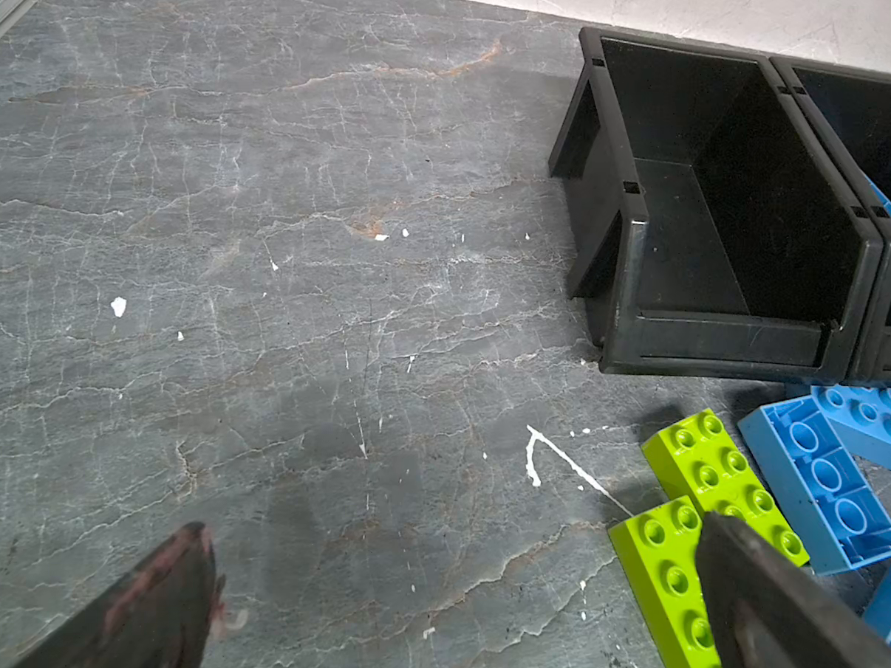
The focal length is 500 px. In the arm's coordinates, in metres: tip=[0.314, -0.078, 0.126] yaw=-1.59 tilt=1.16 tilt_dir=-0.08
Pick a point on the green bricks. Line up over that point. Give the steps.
Green bricks: at (674, 592)
Where the gripper would land: (415, 637)
Gap right in the picture ≈ 0.093 m
Gap up in the picture ≈ 0.011 m
Picture right, in the arm's axes = (cos(yaw), sin(yaw)) = (cos(-1.59), sin(-1.59)) = (-0.019, -1.000)
Picture up, in the arm's axes = (-sin(yaw), cos(yaw)) = (1.000, -0.019)
Move = gap right * picture right + gap up * picture up = 0.093 * (-0.019, -1.000) + 0.011 * (1.000, -0.019) = (0.009, -0.093) m
Goal = tip + move = (0.314, -0.078) + (0.009, -0.093) = (0.323, -0.171) m
Distance to move = sqrt(0.009^2 + (-0.093)^2) = 0.093 m
Lined up already (within 0.02 m)? 0.093 >= 0.02, so no
